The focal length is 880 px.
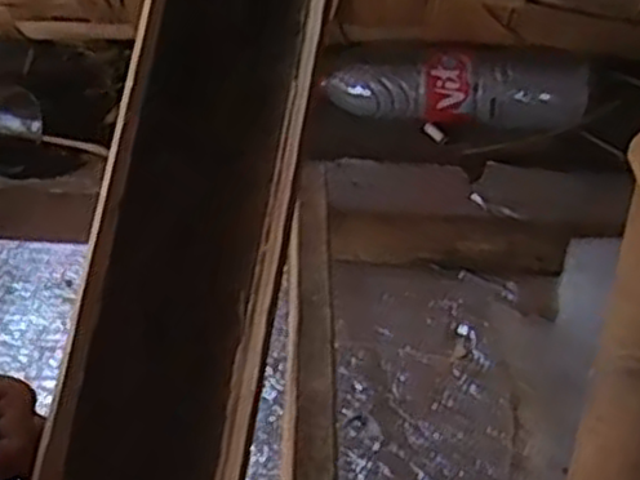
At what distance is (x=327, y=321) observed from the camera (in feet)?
1.57

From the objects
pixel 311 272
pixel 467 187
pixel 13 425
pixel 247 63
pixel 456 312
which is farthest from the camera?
pixel 467 187

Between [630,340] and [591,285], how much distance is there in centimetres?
7.4

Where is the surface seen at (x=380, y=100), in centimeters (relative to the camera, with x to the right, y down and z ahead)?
(4.8, -11.1, 69.7)

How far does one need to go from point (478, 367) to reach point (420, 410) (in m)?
0.05

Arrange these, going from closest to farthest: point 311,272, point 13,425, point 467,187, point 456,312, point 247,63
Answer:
point 13,425, point 247,63, point 311,272, point 456,312, point 467,187

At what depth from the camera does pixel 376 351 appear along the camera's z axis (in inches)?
22.75

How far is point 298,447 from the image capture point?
393mm

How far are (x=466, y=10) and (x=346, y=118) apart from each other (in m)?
0.13

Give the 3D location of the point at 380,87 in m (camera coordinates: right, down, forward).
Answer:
(0.047, -0.120, 0.691)

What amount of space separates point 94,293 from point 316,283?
0.23 meters

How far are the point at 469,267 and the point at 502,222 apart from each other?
0.134ft

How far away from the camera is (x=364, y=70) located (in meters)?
0.70

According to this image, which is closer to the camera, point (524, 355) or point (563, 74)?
point (524, 355)

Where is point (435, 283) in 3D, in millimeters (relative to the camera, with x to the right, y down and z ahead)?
(80, 30, 610)

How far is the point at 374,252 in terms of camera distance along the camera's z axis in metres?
0.61

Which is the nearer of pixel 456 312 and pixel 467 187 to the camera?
pixel 456 312

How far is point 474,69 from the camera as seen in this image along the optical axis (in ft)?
2.23

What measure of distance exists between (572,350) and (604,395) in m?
0.08

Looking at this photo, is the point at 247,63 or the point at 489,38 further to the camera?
the point at 489,38

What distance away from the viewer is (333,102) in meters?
0.71

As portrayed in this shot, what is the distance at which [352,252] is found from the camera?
0.61 m

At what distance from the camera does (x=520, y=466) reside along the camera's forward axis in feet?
1.66
